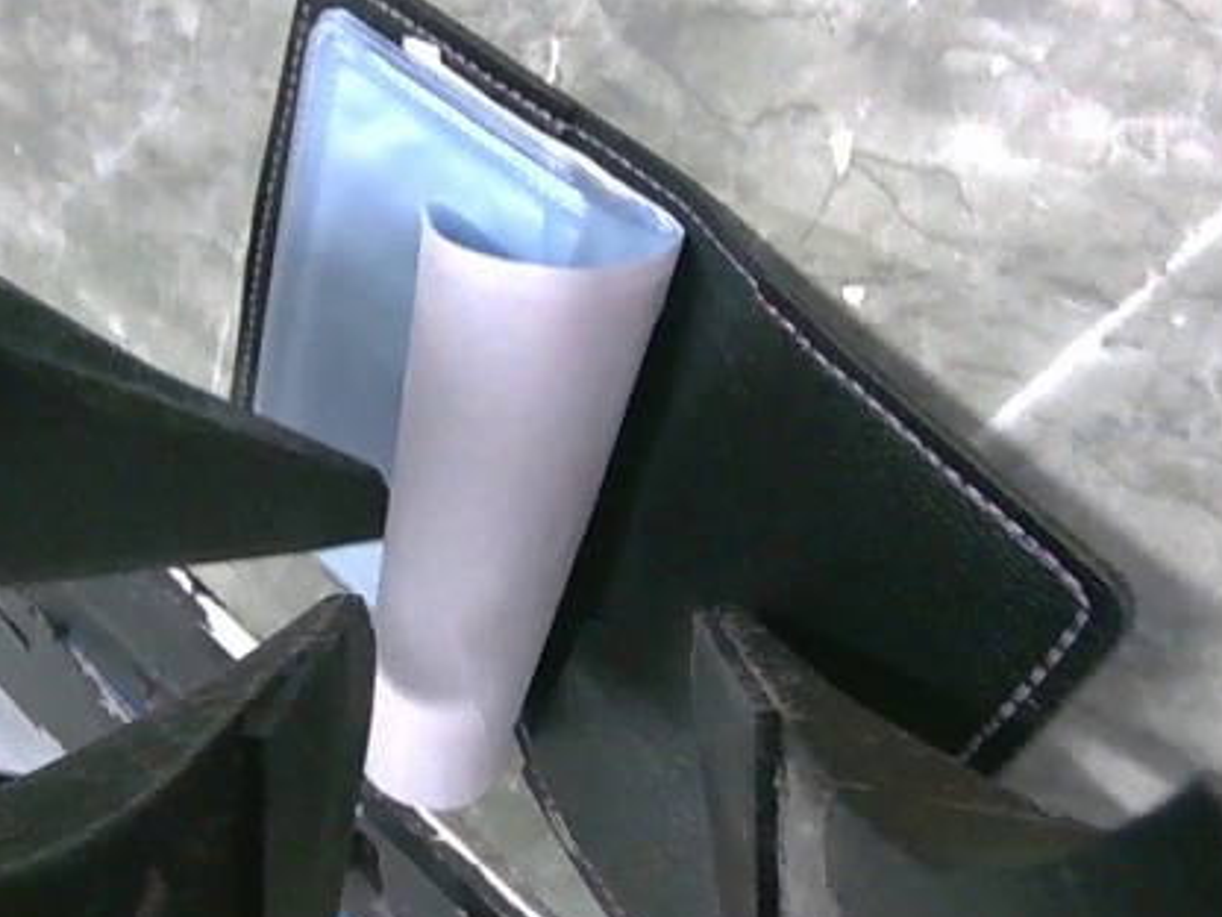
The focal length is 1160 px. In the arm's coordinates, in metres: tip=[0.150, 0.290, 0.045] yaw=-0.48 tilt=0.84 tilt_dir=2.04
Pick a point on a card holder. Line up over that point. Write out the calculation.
Card holder: at (785, 489)
Spot straight below the gripper: (681, 538)
Gap right in the picture ≈ 0.016 m
Gap up in the picture ≈ 0.013 m
Picture right, in the arm's axes = (cos(yaw), sin(yaw)) = (cos(-0.48), sin(-0.48)) = (0.887, -0.462)
Picture up, in the arm's axes = (-sin(yaw), cos(yaw)) = (0.462, 0.887)
Move = gap right * picture right + gap up * picture up = 0.016 * (0.887, -0.462) + 0.013 * (0.462, 0.887) = (0.020, 0.004) m
New position = tip + move = (0.150, 0.290) + (0.020, 0.004) = (0.170, 0.294) m
Length of the move = sqrt(0.020^2 + 0.004^2) = 0.02040 m
Lined up before the move (within 0.02 m)? 0.02040 >= 0.02, so no
